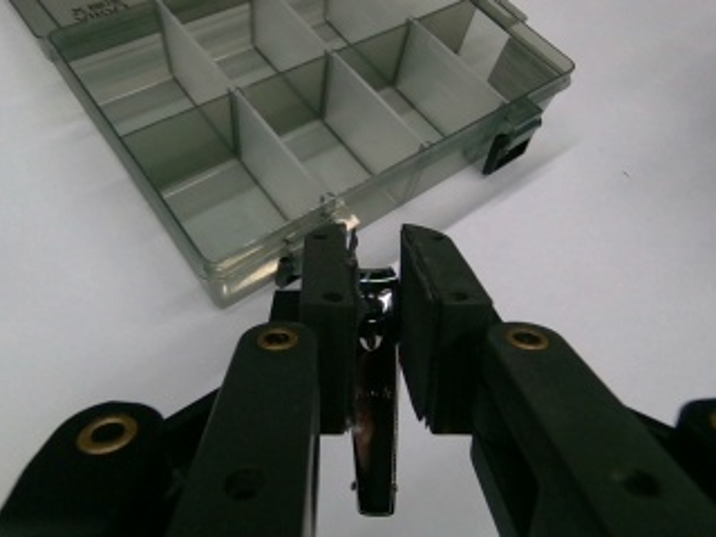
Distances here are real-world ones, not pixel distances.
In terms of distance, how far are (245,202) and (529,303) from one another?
13.3 cm

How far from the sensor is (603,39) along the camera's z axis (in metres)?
0.316

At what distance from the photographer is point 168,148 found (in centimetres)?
19.2

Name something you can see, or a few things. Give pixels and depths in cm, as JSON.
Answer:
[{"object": "small shiny metal clip", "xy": [374, 403], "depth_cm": 9.7}]

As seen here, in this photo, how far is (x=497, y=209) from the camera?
0.777 ft

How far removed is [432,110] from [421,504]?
182 mm

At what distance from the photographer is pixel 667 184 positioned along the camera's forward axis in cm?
26.3

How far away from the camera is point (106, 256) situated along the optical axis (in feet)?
0.634

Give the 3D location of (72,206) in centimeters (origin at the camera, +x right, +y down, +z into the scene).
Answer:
(-12.1, -2.6, 20.1)

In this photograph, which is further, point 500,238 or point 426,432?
point 500,238

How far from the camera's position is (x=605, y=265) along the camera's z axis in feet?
0.760

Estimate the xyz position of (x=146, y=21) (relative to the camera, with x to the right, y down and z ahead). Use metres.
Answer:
(-0.093, -0.109, 0.209)

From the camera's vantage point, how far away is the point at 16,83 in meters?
0.226

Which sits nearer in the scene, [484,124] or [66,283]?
[66,283]

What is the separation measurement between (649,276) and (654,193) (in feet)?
0.175

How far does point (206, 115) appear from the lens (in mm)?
191

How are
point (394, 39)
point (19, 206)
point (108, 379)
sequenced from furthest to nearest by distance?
point (394, 39) > point (19, 206) > point (108, 379)

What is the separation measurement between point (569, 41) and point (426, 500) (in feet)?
0.938
